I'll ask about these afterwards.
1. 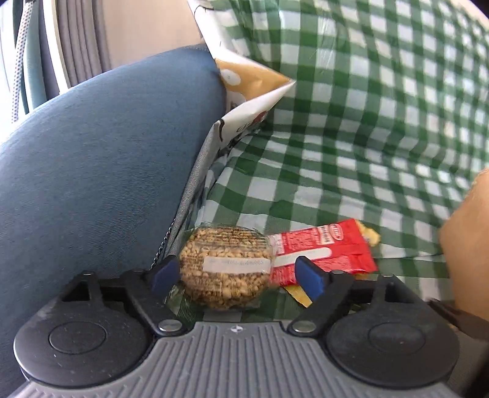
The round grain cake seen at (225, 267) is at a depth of 173 mm.
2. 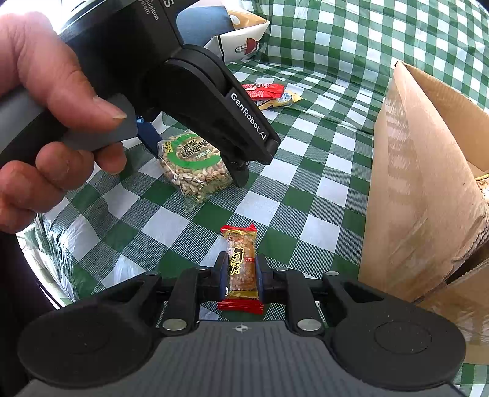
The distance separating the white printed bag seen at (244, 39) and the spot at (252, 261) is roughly 474 mm.
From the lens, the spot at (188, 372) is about 39 mm away.
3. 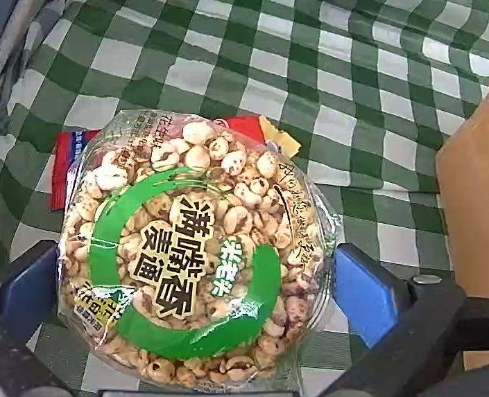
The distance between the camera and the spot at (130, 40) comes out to 389 mm.
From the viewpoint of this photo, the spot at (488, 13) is 493 mm away.
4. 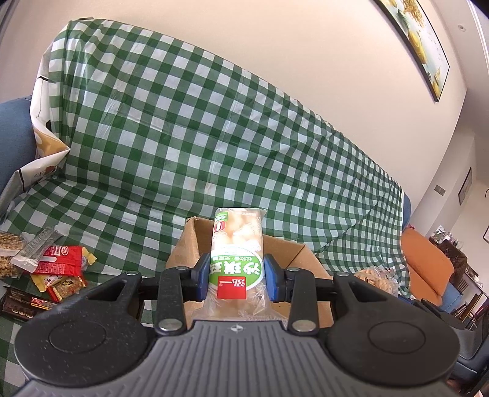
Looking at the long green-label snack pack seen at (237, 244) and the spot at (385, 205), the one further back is the spot at (385, 205).
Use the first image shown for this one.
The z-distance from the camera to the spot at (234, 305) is 163 mm.
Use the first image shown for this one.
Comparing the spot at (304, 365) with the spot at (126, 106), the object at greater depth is the spot at (126, 106).
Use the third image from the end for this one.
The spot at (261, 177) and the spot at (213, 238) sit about 87 mm from each other.
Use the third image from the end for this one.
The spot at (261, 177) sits 236 mm from the camera.
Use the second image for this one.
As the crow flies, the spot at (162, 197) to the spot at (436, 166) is 218 mm.
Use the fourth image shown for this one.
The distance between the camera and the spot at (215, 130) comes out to 570 mm.
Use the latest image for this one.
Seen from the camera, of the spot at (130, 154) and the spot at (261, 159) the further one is the spot at (261, 159).
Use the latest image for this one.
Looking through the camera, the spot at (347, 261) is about 843 mm away.
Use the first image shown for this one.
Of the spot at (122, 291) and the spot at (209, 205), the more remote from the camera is the spot at (209, 205).
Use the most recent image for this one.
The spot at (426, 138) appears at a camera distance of 1193 mm.
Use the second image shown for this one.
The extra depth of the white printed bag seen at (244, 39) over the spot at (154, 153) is 181 mm.
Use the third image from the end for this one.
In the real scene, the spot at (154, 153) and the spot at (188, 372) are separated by 219 mm, point to point.
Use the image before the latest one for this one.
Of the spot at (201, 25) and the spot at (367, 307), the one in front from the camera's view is the spot at (367, 307).
